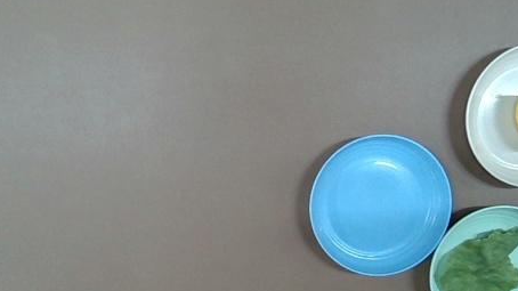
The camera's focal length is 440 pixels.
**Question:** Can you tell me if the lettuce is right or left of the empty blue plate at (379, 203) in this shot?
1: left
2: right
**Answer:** 2

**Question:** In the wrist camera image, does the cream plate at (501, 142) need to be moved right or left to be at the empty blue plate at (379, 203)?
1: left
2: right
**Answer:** 1

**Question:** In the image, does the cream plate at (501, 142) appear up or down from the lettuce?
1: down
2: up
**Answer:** 2

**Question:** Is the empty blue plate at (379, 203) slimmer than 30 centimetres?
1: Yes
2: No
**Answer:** 1

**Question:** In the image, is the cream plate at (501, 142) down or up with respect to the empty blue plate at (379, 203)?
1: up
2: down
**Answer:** 1

